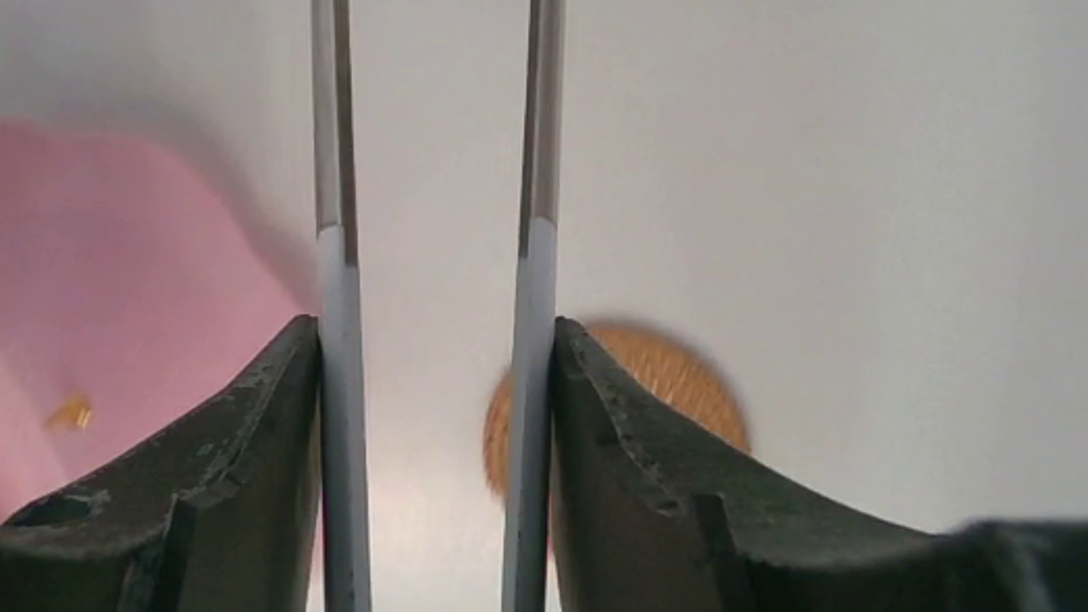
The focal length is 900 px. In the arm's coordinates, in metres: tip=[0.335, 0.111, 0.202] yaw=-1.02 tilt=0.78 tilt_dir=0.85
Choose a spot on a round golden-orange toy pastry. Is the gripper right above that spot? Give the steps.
Round golden-orange toy pastry: pixel (658, 361)
Going straight down, the gripper lands at: (585, 199)
Offset right in the image ≈ 0.029 m
Offset up in the image ≈ -0.059 m
Image right, in the arm's axes = (cos(yaw), sin(yaw)) = (cos(-1.02), sin(-1.02)) = (0.523, -0.852)
Image up, in the arm's axes = (-sin(yaw), cos(yaw)) = (0.852, 0.523)
Move = offset right × image right + offset up × image up = 0.029 × (0.523, -0.852) + (-0.059) × (0.852, 0.523) = (-0.035, -0.056) m
Goal = tip + move = (0.335, 0.111) + (-0.035, -0.056) = (0.300, 0.055) m
Length of the move = √((-0.035)² + (-0.056)²) = 0.066 m
Lined up (within 0.02 m)? 0.066 ≥ 0.02, so no
